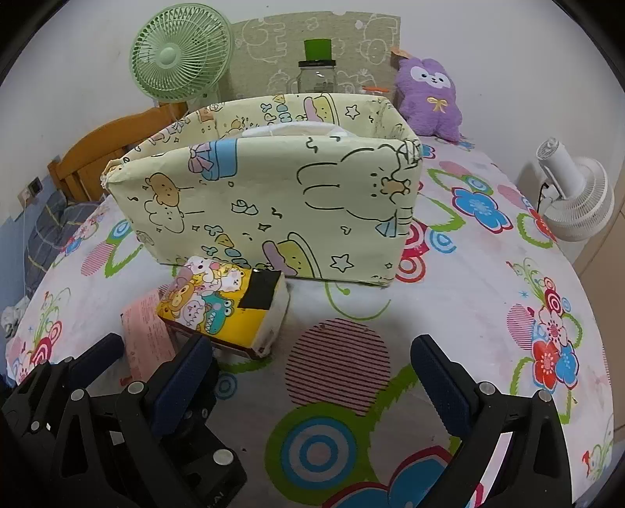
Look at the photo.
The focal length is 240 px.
Would you say point <473, 182> lies more than 43 centimeters from where the camera is? (yes/no) Answer: No
How far is it from point <473, 182> over to point <179, 354>? Give it in centimeters. A rough figure will do. Tell me briefly. Answer: Approximately 35 centimeters.
Who's closer to the camera, point <179, 354> or point <159, 206>? Tell me briefly. Answer: Point <179, 354>, by the look of it.
What's the depth of point <209, 110> in this frame? Give it in centimeters. A rough figure will do. Tell me briefly. Answer: About 20 centimeters from the camera.
please estimate depth for point <350, 219>
Give it in centimeters. A rough figure will do. Tell me briefly. Answer: Its depth is about 12 centimeters.
Where along the depth axis is point <389, 384>, counting from the camera? Give it in centimeters. A rough figure will do. Tell me briefly. Answer: About 11 centimeters.
Estimate the distance that separates point <389, 384> and point <281, 212>. Give it in centimeters. A rough figure will do. Tell me briefly. Answer: It comes to 11 centimeters.
